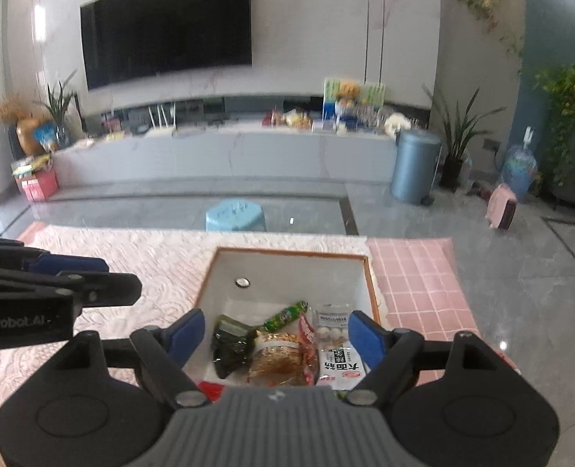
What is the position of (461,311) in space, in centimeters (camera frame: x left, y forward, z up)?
(-31.9, 45.0, -13.7)

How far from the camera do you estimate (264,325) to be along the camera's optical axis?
0.40 m

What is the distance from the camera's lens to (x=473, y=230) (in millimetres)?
1395

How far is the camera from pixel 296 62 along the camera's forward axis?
1.60 meters

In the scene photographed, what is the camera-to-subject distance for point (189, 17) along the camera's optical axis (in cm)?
132.7

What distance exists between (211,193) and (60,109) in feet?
4.81

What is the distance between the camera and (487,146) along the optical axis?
1827 millimetres

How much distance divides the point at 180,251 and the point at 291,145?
1.26 meters

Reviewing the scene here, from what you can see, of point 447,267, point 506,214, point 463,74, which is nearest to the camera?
point 447,267

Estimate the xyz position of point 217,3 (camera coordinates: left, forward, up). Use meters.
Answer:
(0.390, 1.283, 1.359)

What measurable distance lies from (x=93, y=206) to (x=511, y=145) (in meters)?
3.10

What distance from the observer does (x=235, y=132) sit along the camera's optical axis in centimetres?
164.8

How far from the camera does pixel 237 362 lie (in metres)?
0.36

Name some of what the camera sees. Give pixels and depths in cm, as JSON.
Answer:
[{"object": "dark screen", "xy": [165, 34], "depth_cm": 138.5}, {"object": "slim green stick pack", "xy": [286, 316], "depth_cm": 41.2}, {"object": "light blue stool", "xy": [235, 217], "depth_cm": 116.5}, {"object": "red packet", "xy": [309, 341], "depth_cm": 34.9}, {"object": "open box", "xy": [295, 278], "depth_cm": 43.2}, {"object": "dark green packet", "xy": [231, 345], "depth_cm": 37.0}]

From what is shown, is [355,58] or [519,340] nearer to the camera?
[519,340]

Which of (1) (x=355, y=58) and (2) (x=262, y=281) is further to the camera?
(1) (x=355, y=58)

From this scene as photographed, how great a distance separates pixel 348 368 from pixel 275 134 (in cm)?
150.8

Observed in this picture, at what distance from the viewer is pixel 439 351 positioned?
82 mm
